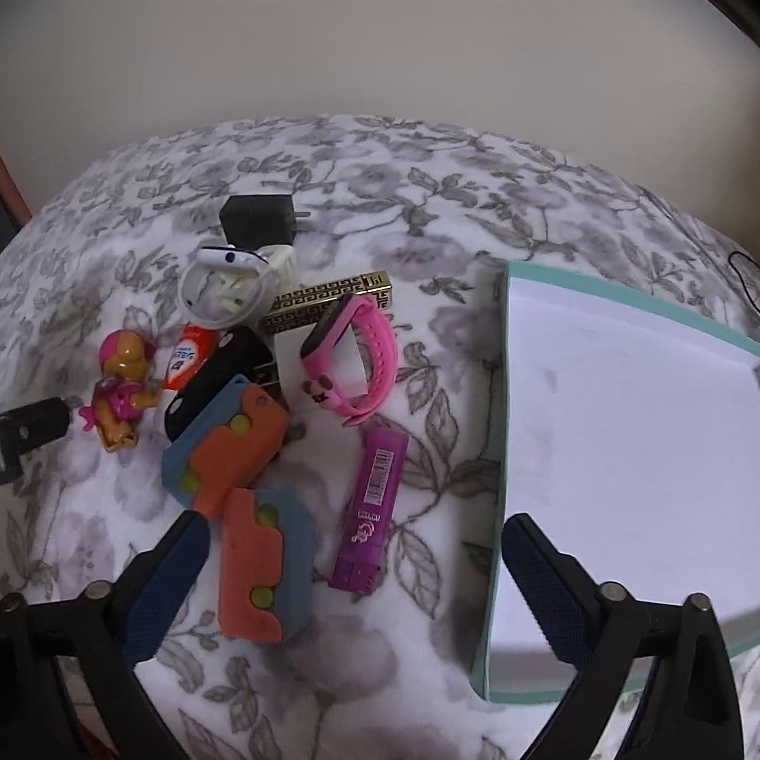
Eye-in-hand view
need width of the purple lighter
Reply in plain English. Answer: The real width of the purple lighter is roughly 0.8 inches.
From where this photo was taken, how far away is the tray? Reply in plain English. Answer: From the look of it, the tray is 6.4 inches from the camera.
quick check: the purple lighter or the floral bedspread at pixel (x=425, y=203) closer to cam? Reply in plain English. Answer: Looking at the purple lighter and the floral bedspread, the camera sits closer to the purple lighter.
